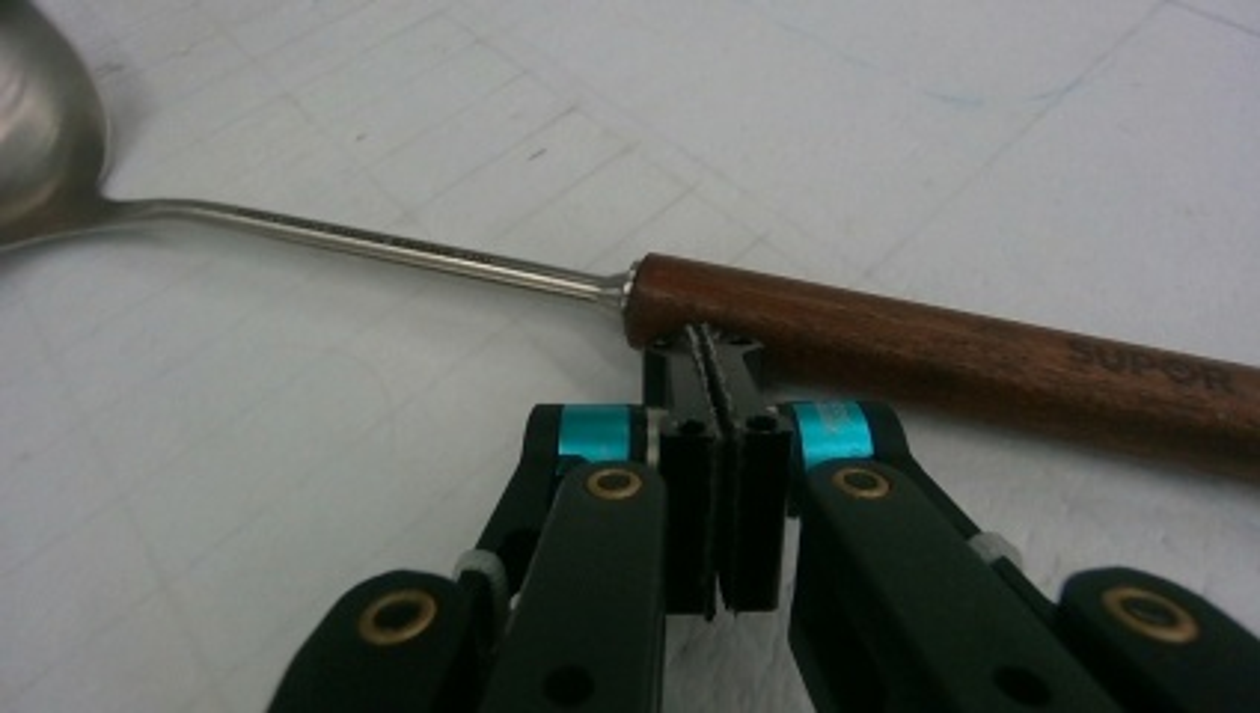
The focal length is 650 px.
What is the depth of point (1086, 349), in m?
0.101
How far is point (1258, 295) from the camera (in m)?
0.118
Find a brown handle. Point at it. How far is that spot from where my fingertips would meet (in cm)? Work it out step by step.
Where the fingertips would meet: pixel (680, 393), depth ≈ 11.2 cm
Brown handle: pixel (1136, 399), depth ≈ 9.7 cm
Ahead = object depth − fingertip depth = 9.7 − 11.2 = -1.5 cm
Right of the fingertips ≈ 6.8 cm
Down from the fingertips ≈ 0.0 cm
Straight-line distance = √(ahead² + right² + down²) = √((-1.5)² + 6.8² + 0.0²) = 7.0 cm
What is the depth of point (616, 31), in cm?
17.0
